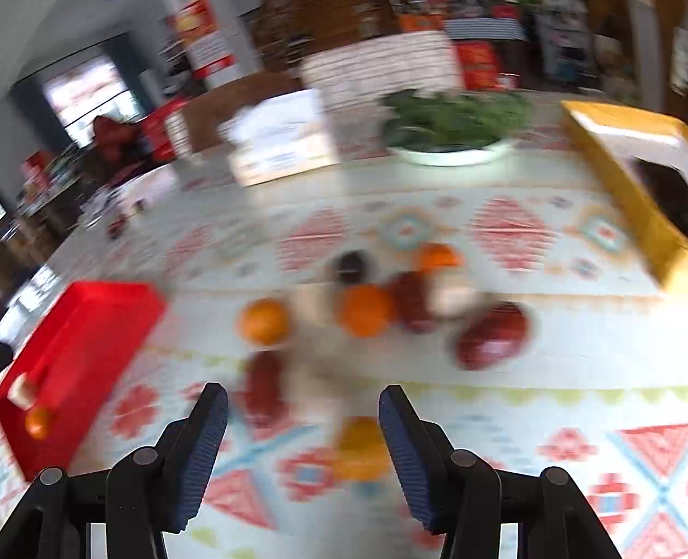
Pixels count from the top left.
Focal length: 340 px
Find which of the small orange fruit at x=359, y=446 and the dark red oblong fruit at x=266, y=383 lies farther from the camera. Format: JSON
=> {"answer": "dark red oblong fruit"}
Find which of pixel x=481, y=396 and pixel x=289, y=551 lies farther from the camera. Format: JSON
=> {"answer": "pixel x=481, y=396"}
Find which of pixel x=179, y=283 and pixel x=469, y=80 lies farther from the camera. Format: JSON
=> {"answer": "pixel x=469, y=80"}
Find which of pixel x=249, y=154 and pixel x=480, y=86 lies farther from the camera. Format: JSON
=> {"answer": "pixel x=480, y=86"}
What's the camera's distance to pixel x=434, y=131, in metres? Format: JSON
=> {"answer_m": 0.352}
